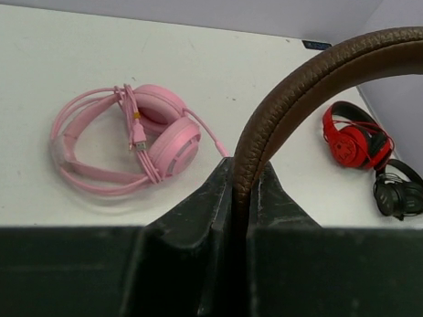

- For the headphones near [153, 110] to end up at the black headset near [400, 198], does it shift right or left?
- right
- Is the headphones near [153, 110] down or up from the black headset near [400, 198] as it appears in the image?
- up
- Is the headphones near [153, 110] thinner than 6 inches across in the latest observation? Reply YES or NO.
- NO
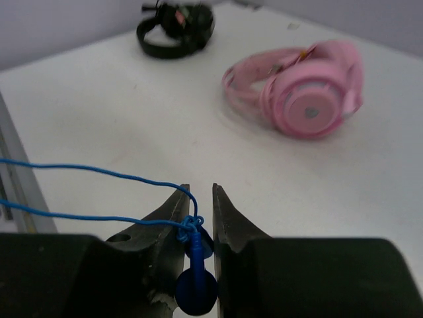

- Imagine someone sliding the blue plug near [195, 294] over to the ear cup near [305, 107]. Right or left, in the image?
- right
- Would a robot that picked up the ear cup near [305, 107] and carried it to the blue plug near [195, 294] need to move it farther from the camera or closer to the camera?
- closer
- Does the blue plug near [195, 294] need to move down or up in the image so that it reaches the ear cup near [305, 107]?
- up
